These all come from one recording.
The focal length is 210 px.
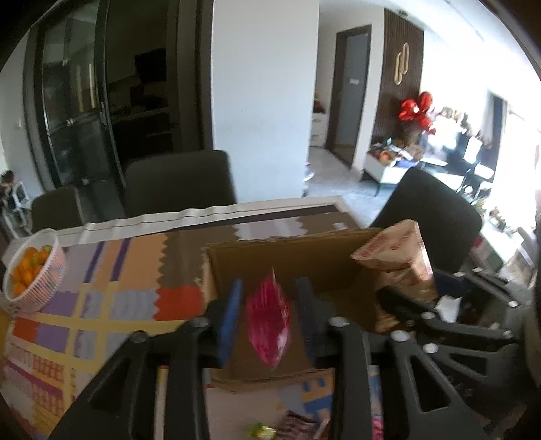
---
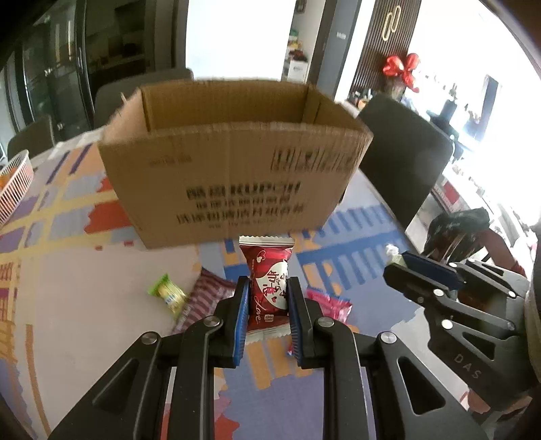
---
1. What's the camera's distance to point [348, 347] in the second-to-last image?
about 2 inches
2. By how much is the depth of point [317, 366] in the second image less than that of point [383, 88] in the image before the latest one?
62 inches
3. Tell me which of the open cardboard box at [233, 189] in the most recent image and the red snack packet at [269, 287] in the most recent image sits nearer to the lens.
the red snack packet
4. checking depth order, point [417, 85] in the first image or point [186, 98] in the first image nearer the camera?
point [186, 98] in the first image
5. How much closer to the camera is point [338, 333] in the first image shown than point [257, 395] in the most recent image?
3 inches
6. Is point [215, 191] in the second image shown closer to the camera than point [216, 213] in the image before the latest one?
yes
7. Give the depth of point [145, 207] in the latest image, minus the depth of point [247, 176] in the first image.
-46 inches
